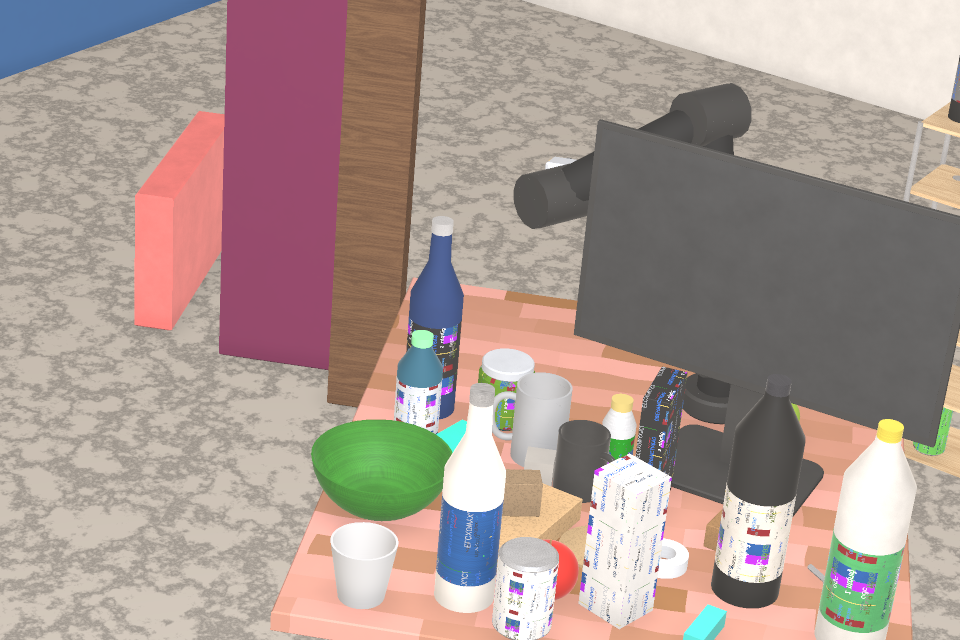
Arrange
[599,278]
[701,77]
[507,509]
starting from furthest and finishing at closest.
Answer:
[701,77] → [599,278] → [507,509]

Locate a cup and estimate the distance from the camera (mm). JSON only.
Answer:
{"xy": [363, 563], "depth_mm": 2574}

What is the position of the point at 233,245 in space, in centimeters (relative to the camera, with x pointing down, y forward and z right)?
(-15.4, 434.8, -50.9)

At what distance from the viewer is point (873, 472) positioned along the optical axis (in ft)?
8.22

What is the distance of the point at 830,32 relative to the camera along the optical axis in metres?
6.08

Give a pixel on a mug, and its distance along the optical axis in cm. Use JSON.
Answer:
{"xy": [580, 456], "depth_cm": 284.3}

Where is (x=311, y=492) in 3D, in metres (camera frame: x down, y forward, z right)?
(0.330, 4.027, -0.322)

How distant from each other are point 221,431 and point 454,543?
5.519 feet

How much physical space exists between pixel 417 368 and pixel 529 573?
473 mm

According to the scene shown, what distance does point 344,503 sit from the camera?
2.75 m

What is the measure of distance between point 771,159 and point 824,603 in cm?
316.9

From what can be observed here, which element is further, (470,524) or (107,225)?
(107,225)

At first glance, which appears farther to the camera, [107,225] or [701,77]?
[701,77]

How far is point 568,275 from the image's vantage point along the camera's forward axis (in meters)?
4.94

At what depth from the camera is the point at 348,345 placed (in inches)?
167.58

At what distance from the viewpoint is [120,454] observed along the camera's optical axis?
409.3 cm

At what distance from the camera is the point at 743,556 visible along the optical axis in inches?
104.50

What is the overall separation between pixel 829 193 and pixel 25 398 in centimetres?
207.2

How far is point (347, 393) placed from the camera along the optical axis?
14.133ft
